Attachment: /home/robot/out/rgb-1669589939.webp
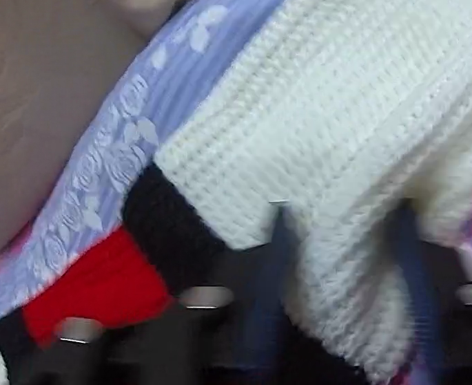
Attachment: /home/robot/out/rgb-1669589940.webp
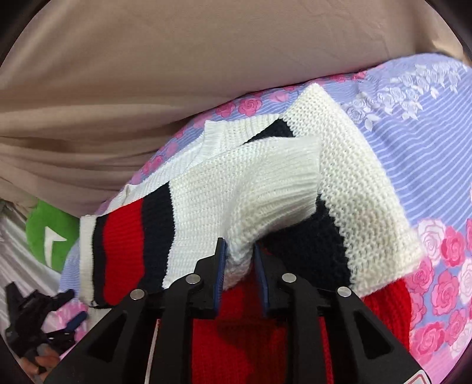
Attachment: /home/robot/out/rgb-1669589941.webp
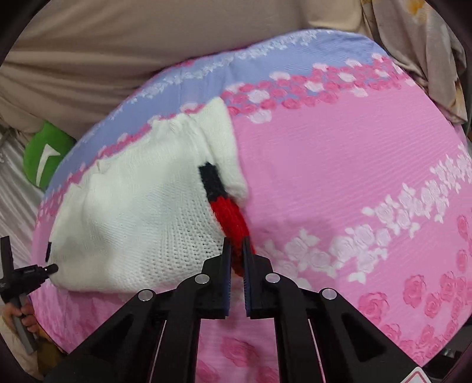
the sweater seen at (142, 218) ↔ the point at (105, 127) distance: 16.8 inches
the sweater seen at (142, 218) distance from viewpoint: 7.5 inches
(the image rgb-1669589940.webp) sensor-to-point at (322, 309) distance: 2.4 inches
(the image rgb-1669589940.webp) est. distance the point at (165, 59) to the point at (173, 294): 10.7 inches
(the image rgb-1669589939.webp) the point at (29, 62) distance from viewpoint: 10.1 inches
